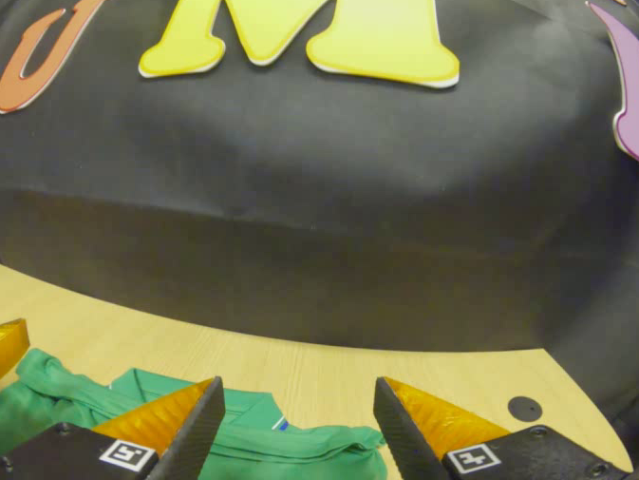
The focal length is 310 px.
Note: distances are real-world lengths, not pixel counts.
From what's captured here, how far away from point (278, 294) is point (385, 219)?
14.8 cm

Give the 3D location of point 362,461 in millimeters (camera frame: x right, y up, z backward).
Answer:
(39, -207, -188)

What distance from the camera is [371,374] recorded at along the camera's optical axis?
0.32 meters

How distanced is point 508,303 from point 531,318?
2.64 inches

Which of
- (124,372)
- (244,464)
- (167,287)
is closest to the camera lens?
(244,464)

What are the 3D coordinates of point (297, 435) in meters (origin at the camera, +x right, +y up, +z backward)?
(-0.017, -0.193, -0.214)

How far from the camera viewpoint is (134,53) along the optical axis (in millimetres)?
251

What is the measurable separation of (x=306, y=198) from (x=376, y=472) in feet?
0.93

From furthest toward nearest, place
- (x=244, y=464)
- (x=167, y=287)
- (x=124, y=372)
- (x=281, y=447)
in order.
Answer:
(x=167, y=287) → (x=124, y=372) → (x=281, y=447) → (x=244, y=464)

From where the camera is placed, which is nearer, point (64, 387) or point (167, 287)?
point (64, 387)

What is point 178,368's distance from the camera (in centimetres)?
27.9

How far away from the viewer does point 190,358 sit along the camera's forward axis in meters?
0.30

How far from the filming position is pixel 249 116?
261 mm

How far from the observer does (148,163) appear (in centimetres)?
27.4

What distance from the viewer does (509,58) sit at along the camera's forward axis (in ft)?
0.71

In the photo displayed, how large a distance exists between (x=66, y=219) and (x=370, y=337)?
0.44 meters

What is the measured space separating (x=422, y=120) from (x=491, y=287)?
222 mm

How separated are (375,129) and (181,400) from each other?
0.880ft

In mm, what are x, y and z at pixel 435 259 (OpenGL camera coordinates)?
(119, -22, -297)

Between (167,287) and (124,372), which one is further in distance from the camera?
(167,287)

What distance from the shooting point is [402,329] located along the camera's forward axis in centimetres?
34.9

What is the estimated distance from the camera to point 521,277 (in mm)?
301
